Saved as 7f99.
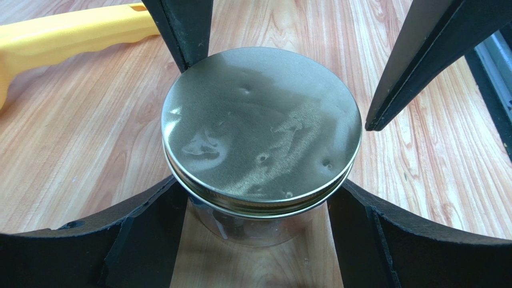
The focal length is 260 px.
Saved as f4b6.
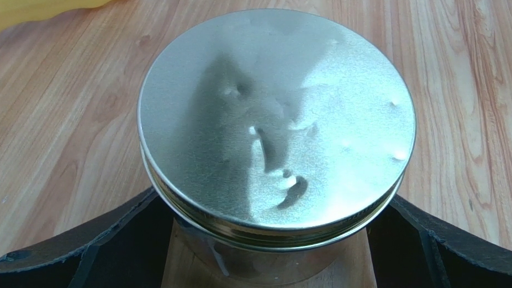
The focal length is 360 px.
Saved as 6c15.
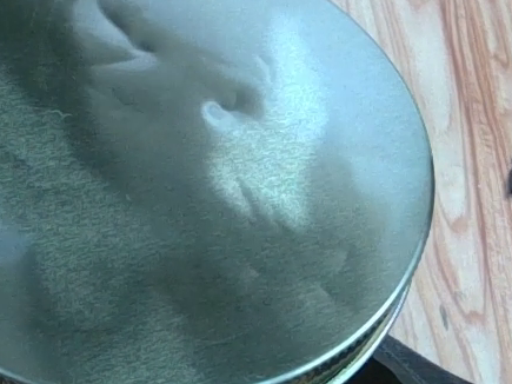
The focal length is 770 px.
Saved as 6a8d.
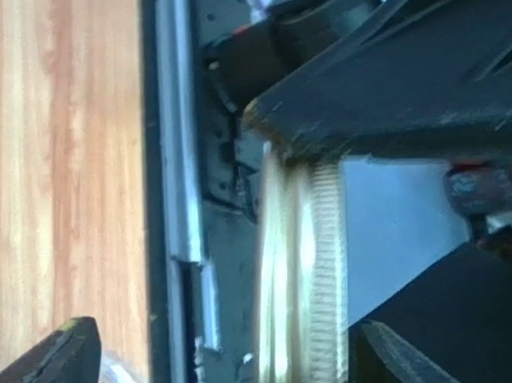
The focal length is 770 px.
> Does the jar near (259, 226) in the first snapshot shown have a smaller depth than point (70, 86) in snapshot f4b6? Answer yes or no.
Yes.
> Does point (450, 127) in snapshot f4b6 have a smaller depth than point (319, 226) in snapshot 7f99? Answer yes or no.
No.
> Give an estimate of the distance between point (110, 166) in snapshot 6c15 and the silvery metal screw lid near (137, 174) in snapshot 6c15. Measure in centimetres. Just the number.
0.4
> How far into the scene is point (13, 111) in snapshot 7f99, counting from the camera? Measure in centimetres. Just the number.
17.6
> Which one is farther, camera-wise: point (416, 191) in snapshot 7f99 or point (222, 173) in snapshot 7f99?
point (416, 191) in snapshot 7f99
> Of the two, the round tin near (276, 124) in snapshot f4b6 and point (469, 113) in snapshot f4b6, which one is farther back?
point (469, 113) in snapshot f4b6
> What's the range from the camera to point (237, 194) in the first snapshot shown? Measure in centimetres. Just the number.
8.6
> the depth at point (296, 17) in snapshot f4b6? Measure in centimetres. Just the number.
12.3
